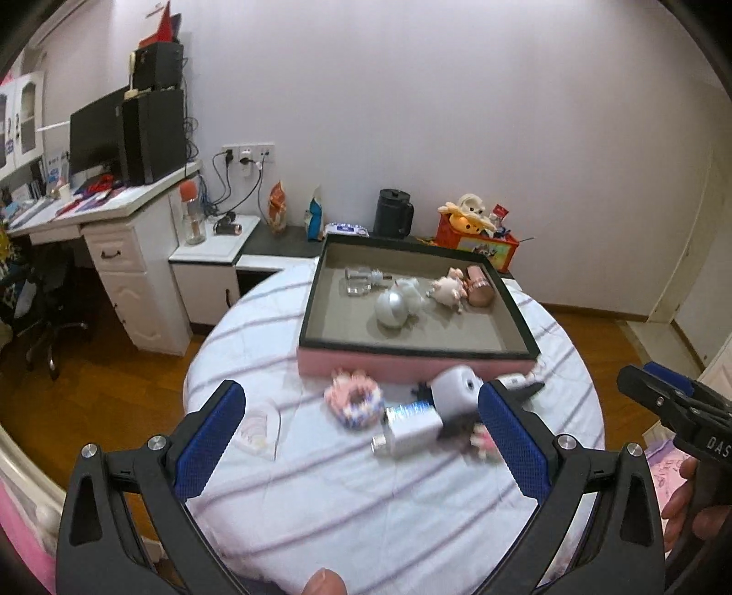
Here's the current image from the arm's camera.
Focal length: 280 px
What distance separates the point at (185, 349) from the camera (cm)? A rough figure will do.
Answer: I'd say 113 cm.
If I'm looking through this camera, how far away is the tray at (414, 350) (cm)? A rough figure will do.
Answer: Around 28 cm.
From where this photo was taken, how far away is the point at (266, 164) (cm)? A rough figure will do.
Answer: Maybe 110 cm.
Which sits closer to the camera, the point at (383, 273) or the point at (431, 439), in this frame?
Answer: the point at (431, 439)
Work out how far the point at (323, 371) is from the camera's viewpoint. (Unit: cm) A rough figure will do.
Answer: Depth: 30 cm.
depth of the point at (170, 337)
(Unit: cm) A rough figure will do.
Answer: It's roughly 102 cm from the lens.
i need the depth for the point at (582, 170)
(Unit: cm) A rough figure will do.
Answer: Looks like 105 cm.
What's the 3D distance the point at (431, 439) to the tray at (414, 350) (cm)? A rough figure will do.
Answer: I get 9 cm.
